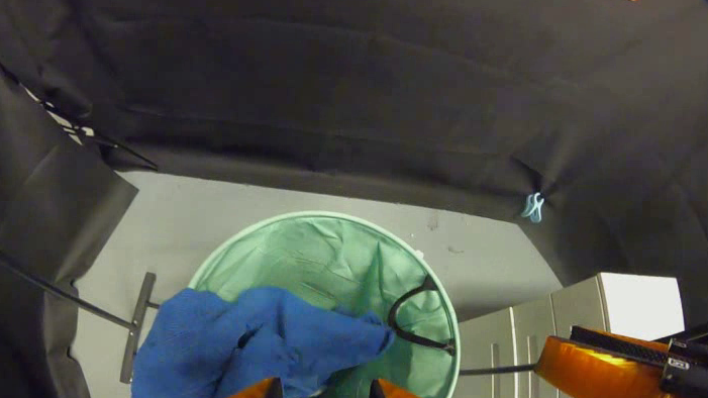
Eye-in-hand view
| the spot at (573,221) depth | 0.507 meters |
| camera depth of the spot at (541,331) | 0.246 meters |
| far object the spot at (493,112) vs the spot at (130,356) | the spot at (493,112) |
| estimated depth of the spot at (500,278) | 0.516 meters |
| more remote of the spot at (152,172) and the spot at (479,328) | the spot at (152,172) |
